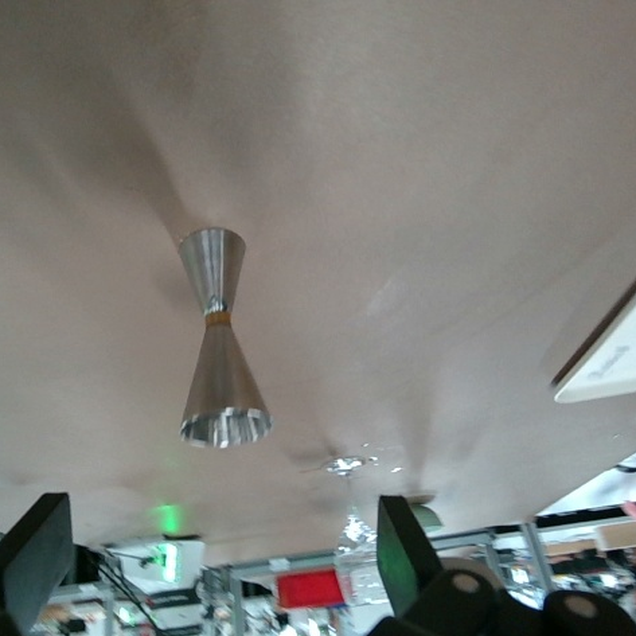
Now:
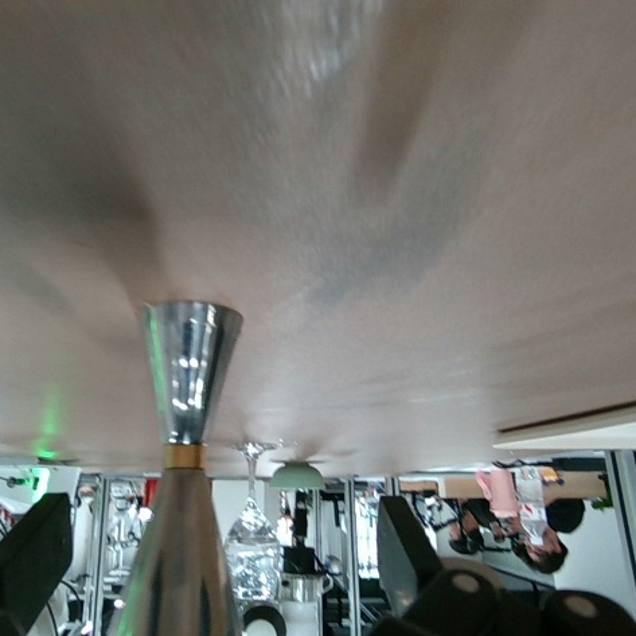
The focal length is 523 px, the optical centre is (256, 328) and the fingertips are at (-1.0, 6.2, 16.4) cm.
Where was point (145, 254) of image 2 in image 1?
[168, 190]
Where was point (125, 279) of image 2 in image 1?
[163, 216]
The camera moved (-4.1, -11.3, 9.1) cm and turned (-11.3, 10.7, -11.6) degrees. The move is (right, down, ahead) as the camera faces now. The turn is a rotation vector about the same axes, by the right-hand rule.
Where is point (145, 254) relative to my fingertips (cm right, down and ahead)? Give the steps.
Same point in image 1: (168, 190)
Lens distortion: small
With the camera's turn undone = (168, 190) rotated by (11.3, -10.7, 11.6) degrees = (97, 34)
Disparity in y = 34 - 254 = -220 px
Pixels from centre = 34 - 328 = -294 px
Depth = (focal length * move down - pixels from centre * move ahead) / disparity = (523 * (-11.3) - (-294) * 9.1) / (-220) = (-5909.9 - (-2675.4)) / (-220) = -3234.5 / (-220) = 14.7 cm
Right of the camera = (x - centre x) * depth / focal length = (145 - 256) * 14.7 / 523 = -3.1 cm
Down from the camera = (y - centre y) * depth / focal length = (254 - 328) * 14.7 / 523 = -2.1 cm
Offset = (right, down, depth) - fingertips = (-3.1, -2.1, 14.7) - (-1.0, 6.2, 16.4) = (-2.1, -8.3, -1.7) cm
Between the fingers? no
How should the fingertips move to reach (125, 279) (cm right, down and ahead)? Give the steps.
Same point in image 1: (163, 216)
Lens distortion: small
With the camera's turn undone = (163, 216) rotated by (11.3, -10.7, 11.6) degrees = (87, 64)
Disparity in y = 64 - 279 = -215 px
Pixels from centre = 64 - 328 = -264 px
Depth = (focal length * move down - pixels from centre * move ahead) / disparity = (523 * (-11.3) - (-264) * 9.1) / (-215) = (-5909.9 - (-2402.4)) / (-215) = -3507.5 / (-215) = 16.3 cm
Right of the camera = (x - centre x) * depth / focal length = (125 - 256) * 16.3 / 523 = -4.1 cm
Down from the camera = (y - centre y) * depth / focal length = (279 - 328) * 16.3 / 523 = -1.5 cm
Offset = (right, down, depth) - fingertips = (-4.1, -1.5, 16.3) - (-1.0, 6.2, 16.4) = (-3.1, -7.7, -0.1) cm
Between the fingers? no
